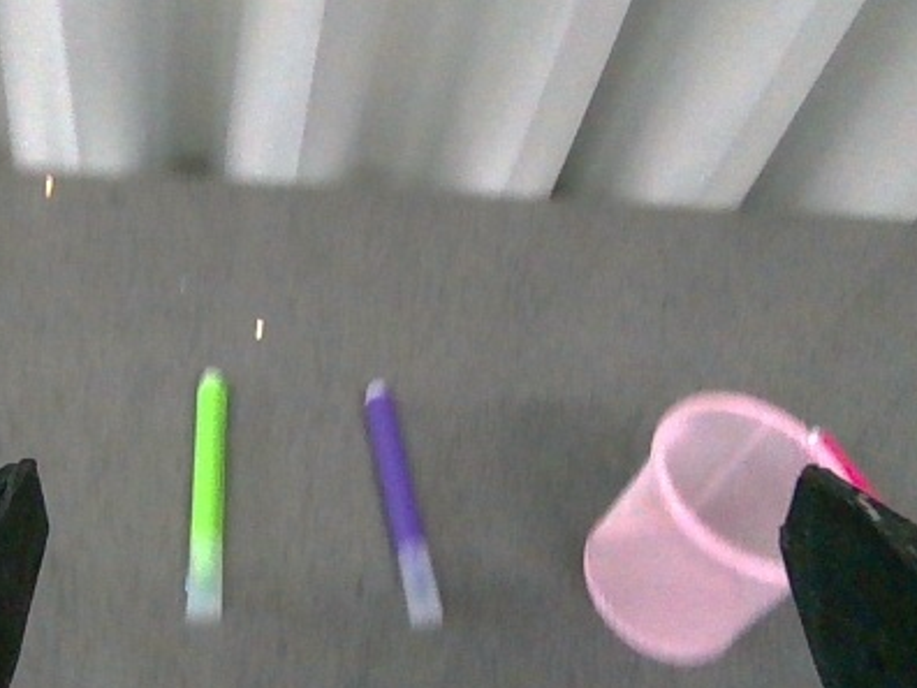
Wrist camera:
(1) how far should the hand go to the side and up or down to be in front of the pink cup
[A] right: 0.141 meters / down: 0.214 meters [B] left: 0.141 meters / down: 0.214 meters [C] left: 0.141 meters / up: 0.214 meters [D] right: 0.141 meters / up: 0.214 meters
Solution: [A]
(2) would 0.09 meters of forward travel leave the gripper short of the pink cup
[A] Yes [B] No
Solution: [A]
